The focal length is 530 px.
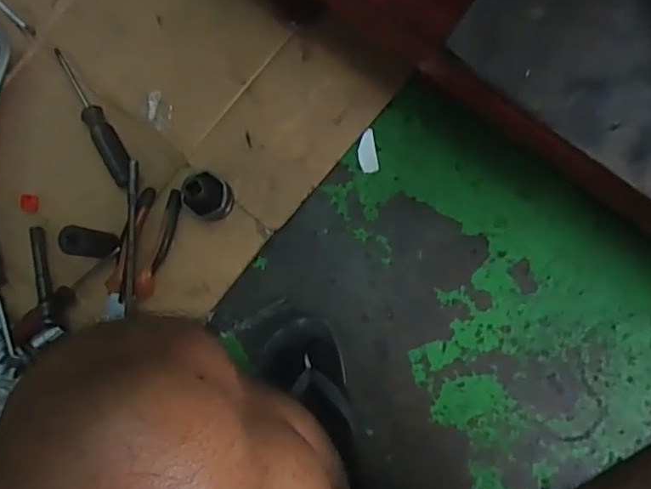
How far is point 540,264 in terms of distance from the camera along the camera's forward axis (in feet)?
2.000

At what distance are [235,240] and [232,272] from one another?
0.038 meters

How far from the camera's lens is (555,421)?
0.593 m

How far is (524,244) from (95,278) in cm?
49.5

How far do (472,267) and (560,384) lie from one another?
0.160 meters

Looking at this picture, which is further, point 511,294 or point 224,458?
point 511,294

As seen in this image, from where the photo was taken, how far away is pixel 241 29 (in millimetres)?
625

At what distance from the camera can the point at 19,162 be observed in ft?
2.030

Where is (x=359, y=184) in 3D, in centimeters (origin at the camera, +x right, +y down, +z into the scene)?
(3.9, -6.8, 62.5)

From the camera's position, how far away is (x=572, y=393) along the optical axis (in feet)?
1.952

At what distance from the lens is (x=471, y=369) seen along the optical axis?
599 mm

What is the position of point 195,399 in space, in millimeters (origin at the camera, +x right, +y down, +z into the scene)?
(-46, 54, 179)

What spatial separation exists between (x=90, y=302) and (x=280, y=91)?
33.3 centimetres

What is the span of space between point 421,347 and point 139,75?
45.8 centimetres

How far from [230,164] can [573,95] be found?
0.354 m

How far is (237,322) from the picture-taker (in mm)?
613

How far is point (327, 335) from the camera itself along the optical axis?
1.971 ft

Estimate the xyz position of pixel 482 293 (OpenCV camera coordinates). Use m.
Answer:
(0.176, 0.057, 0.609)

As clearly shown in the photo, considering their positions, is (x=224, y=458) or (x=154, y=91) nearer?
(x=224, y=458)

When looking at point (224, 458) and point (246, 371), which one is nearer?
point (224, 458)

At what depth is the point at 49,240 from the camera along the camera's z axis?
2.010 feet
